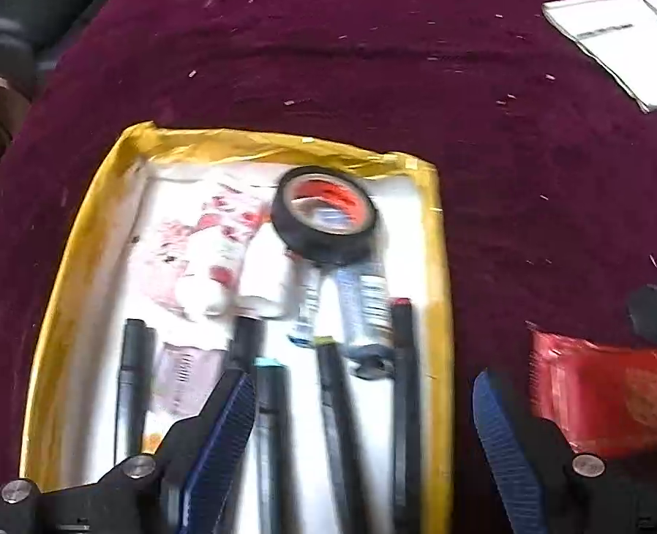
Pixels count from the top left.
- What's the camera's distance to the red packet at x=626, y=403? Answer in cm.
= 19.9
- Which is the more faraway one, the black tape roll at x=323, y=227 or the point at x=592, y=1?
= point at x=592, y=1
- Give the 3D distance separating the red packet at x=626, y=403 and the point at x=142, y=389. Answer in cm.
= 25.5
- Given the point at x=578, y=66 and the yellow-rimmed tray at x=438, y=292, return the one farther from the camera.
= point at x=578, y=66
